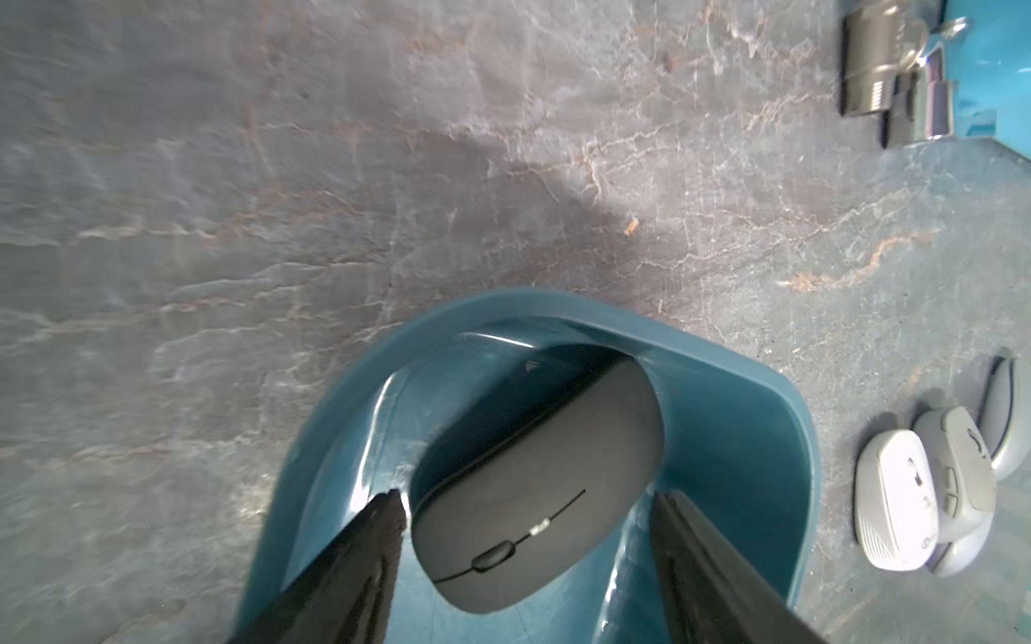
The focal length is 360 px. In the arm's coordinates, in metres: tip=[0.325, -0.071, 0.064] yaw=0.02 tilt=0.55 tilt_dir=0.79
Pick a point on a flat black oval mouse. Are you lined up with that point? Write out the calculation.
Flat black oval mouse: at (557, 457)
Where the gripper would land: (483, 459)
Error right in the image ≈ 0.027 m
Error up in the image ≈ -0.003 m
Image right, in the arm's axes = (cos(yaw), sin(yaw)) = (cos(0.02), sin(0.02)) = (1.000, 0.020)
Image up, in the arm's axes = (-sin(yaw), cos(yaw)) = (-0.020, 1.000)
Move = error right * image right + error up * image up = 0.027 * (1.000, 0.020) + (-0.003) * (-0.020, 1.000) = (0.027, -0.002) m
Goal = tip + move = (0.325, -0.071) + (0.027, -0.002) = (0.352, -0.073) m
Distance to move = sqrt(0.027^2 + (-0.002)^2) = 0.027 m
Lined up (within 0.02 m)? 0.027 >= 0.02, so no
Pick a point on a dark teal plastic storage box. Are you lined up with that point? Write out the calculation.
Dark teal plastic storage box: at (731, 366)
Where the gripper would land: (483, 459)
Error right in the image ≈ 0.059 m
Error up in the image ≈ 0.035 m
Image right, in the arm's axes = (cos(yaw), sin(yaw)) = (cos(0.02), sin(0.02)) = (1.000, 0.020)
Image up, in the arm's axes = (-sin(yaw), cos(yaw)) = (-0.020, 1.000)
Move = error right * image right + error up * image up = 0.059 * (1.000, 0.020) + 0.035 * (-0.020, 1.000) = (0.058, 0.036) m
Goal = tip + move = (0.325, -0.071) + (0.058, 0.036) = (0.383, -0.035) m
Distance to move = sqrt(0.058^2 + 0.036^2) = 0.068 m
Lined up (within 0.02 m)? 0.068 >= 0.02, so no
